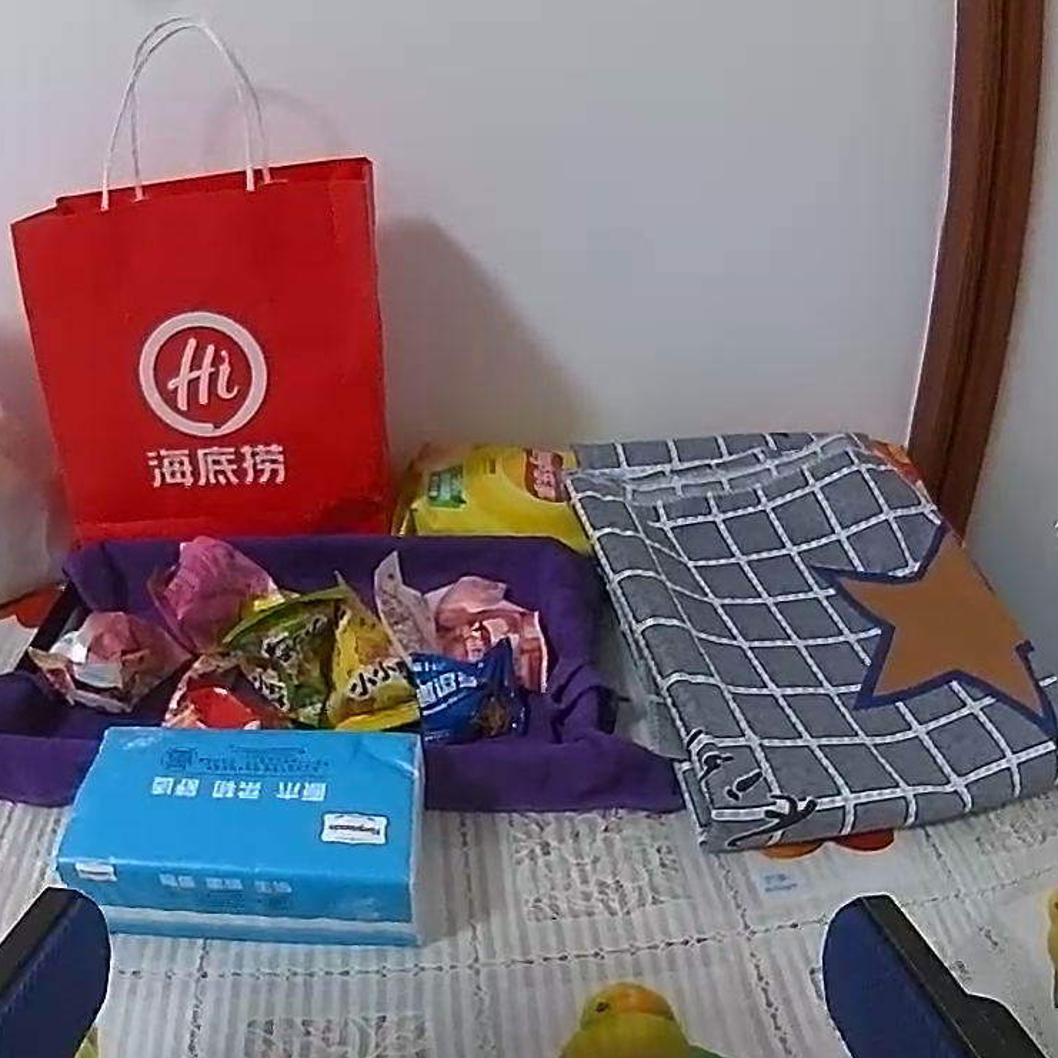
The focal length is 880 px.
is the blue tissue pack at pixel (232, 835) thinner than 2 inches across
Yes or no?
no
Would you say the blue tissue pack at pixel (232, 835) or the grey checked cloth at pixel (716, 538) is farther from the camera?
the grey checked cloth
